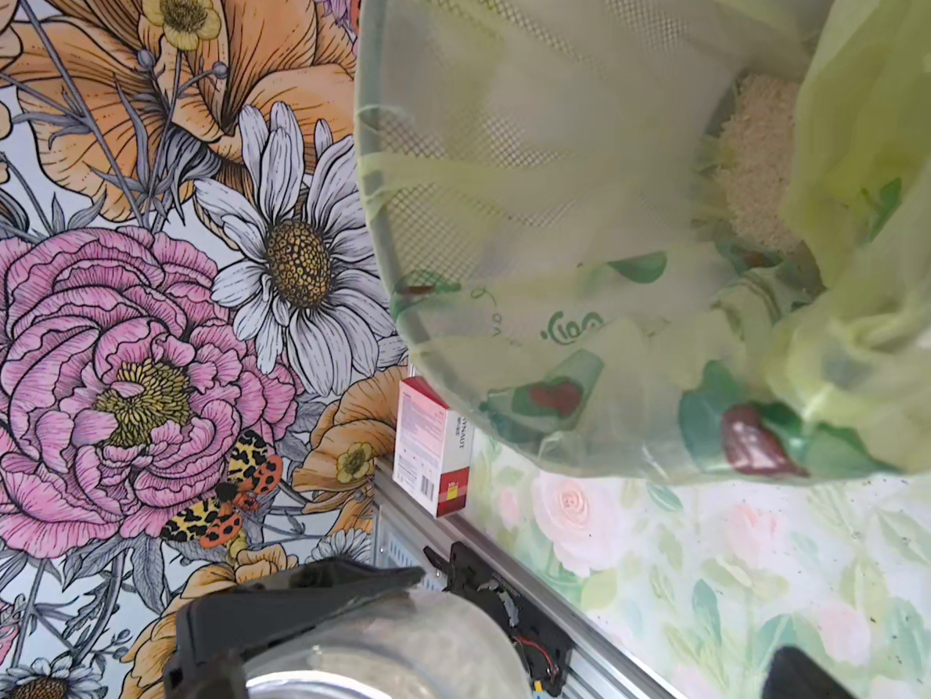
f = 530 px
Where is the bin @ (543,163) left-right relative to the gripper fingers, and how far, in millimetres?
16 millimetres to the right.
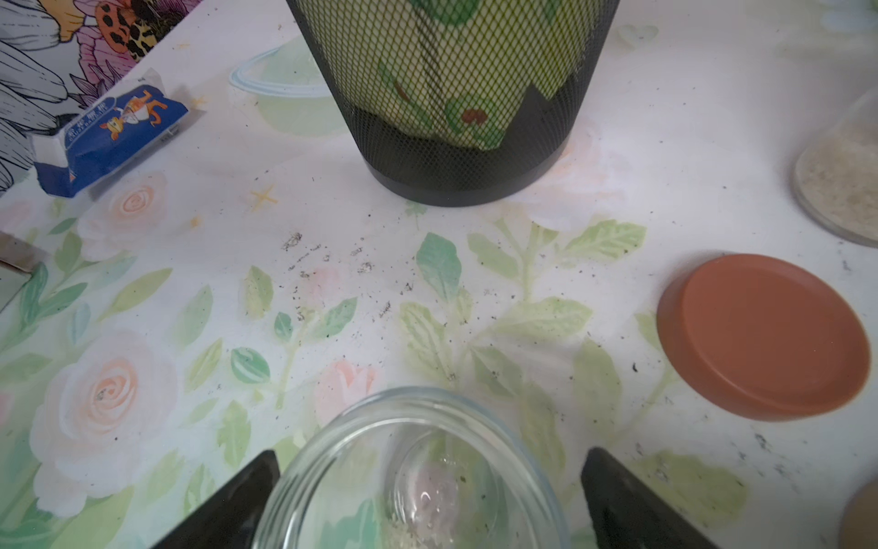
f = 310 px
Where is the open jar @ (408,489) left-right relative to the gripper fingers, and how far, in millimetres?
13 millimetres to the left.
